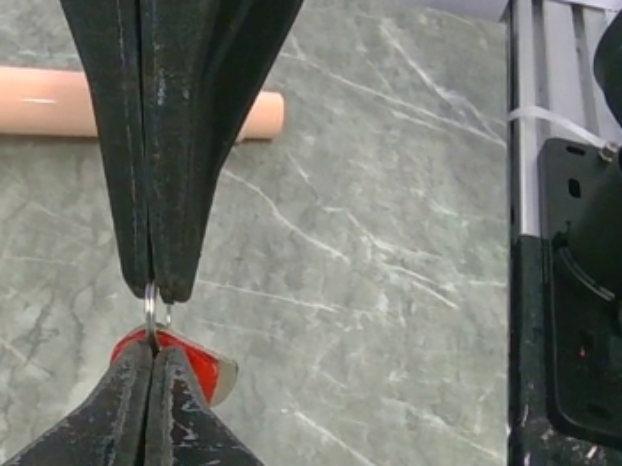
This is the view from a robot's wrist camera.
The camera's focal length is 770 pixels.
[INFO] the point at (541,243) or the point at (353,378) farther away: point at (541,243)
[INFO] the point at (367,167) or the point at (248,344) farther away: point at (367,167)
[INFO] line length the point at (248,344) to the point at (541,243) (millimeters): 169
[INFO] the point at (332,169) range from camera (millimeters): 429
